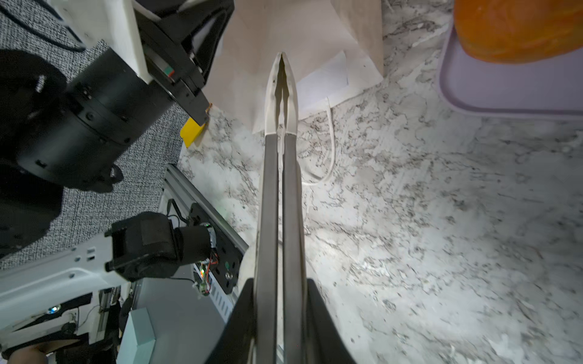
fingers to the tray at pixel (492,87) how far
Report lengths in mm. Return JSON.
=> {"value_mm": 209}
